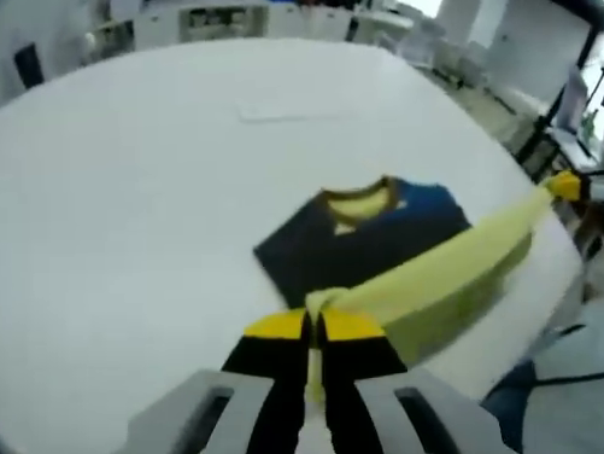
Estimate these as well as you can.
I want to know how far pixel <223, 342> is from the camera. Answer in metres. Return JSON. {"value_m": 0.240}
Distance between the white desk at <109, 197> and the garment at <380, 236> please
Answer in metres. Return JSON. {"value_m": 0.407}
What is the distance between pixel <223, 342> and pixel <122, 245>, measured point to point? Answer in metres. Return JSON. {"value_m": 0.182}
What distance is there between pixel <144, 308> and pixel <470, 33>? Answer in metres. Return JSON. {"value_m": 4.604}
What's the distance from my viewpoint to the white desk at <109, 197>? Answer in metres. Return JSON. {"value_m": 0.311}
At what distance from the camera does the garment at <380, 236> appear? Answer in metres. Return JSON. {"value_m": 0.336}
